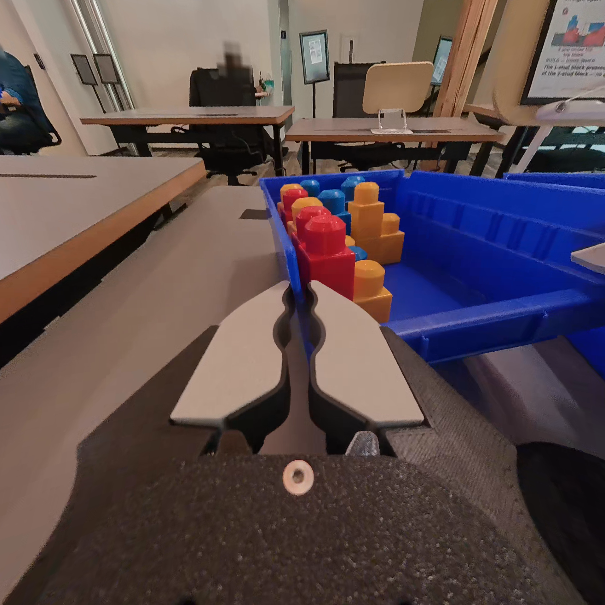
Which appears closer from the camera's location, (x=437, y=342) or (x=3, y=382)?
(x=437, y=342)

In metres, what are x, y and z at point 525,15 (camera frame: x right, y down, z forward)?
(0.278, -0.358, 0.317)

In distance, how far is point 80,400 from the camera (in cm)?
21.1

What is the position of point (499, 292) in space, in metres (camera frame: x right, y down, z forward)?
(0.183, -0.009, 0.235)

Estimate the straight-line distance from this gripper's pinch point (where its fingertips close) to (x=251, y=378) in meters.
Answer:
0.08

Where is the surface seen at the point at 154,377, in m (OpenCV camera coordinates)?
(-0.042, 0.022, 0.073)

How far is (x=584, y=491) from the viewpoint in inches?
5.72

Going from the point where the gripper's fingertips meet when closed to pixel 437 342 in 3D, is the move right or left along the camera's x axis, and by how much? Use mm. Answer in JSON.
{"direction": "right", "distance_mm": 75}

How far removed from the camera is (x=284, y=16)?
4580 mm

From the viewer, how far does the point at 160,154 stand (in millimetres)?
4201

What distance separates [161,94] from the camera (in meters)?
3.87

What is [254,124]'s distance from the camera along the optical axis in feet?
5.14

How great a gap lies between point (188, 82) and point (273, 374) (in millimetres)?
5176

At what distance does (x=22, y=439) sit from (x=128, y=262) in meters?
0.25

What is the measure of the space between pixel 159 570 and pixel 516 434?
0.24m

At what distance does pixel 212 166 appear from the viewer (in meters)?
1.99

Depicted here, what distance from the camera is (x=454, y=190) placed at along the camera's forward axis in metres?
0.27

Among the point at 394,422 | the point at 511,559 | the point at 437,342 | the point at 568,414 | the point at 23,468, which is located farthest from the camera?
the point at 568,414

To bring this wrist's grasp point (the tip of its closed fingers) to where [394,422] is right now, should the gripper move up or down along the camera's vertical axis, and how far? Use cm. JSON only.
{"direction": "down", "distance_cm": 3.9}

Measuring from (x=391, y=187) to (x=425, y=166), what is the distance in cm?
263.7

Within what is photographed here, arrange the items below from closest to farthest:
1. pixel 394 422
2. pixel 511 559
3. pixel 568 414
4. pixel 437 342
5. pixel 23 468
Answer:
pixel 511 559, pixel 394 422, pixel 437 342, pixel 23 468, pixel 568 414

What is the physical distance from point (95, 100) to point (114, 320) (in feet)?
17.94

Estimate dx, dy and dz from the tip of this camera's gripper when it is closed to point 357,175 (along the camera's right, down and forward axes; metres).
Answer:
(0.075, -0.162, 0.201)

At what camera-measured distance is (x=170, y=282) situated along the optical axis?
1.098 feet

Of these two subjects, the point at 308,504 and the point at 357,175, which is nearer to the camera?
the point at 308,504

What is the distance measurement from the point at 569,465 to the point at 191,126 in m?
2.09

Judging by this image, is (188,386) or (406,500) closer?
(406,500)
